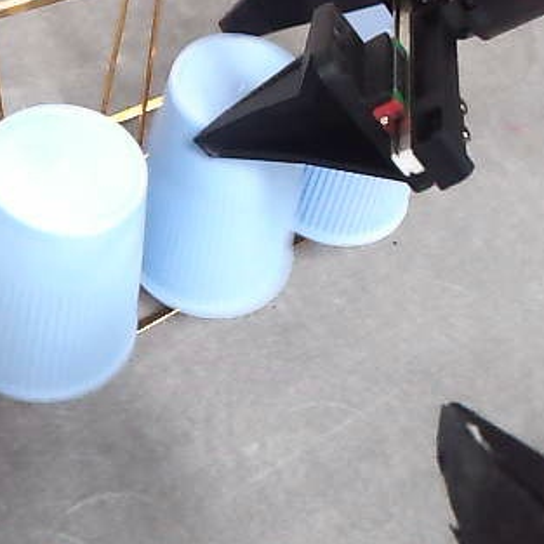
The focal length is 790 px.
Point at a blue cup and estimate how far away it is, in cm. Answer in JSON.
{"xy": [44, 289], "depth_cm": 27.1}
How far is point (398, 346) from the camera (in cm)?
43.5
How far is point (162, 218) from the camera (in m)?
0.341
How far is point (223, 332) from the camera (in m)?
0.418
